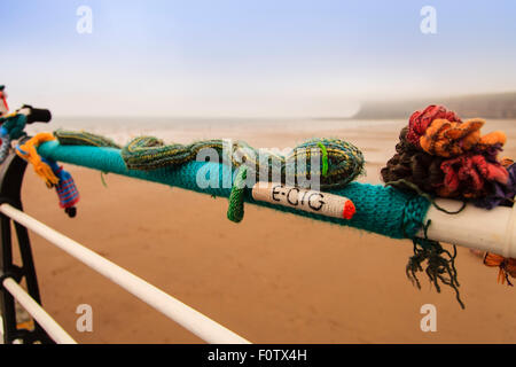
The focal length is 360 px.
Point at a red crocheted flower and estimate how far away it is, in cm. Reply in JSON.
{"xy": [470, 176], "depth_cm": 50.0}
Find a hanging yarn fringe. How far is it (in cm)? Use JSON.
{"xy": [434, 264], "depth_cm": 58.6}
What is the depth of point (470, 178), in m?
0.503
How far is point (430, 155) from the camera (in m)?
0.542
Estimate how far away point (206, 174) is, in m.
0.763
